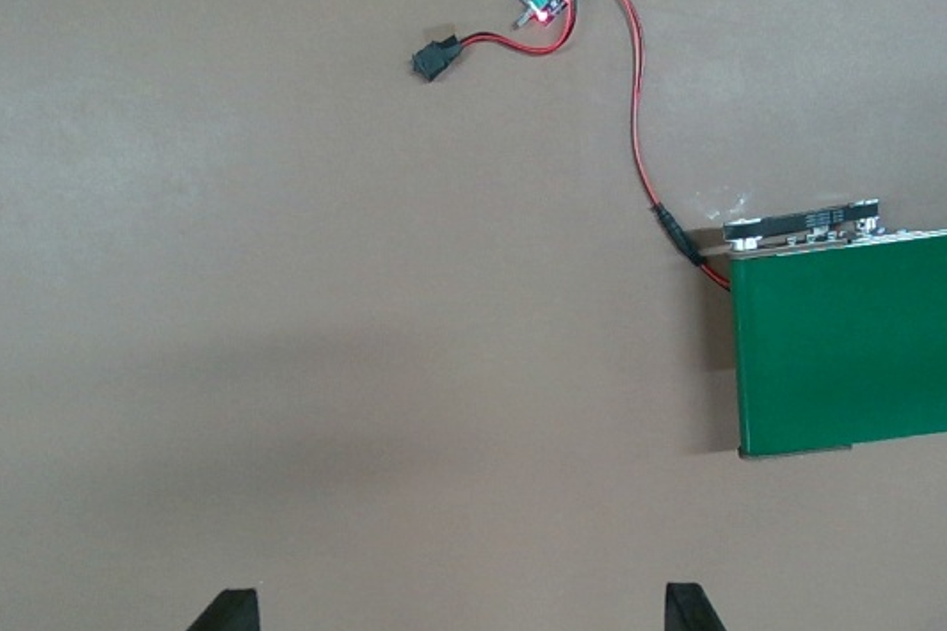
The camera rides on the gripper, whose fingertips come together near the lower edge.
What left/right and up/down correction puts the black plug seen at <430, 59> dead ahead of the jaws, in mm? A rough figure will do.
left: 49, then up: 240

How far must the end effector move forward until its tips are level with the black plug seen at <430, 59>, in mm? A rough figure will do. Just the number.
367

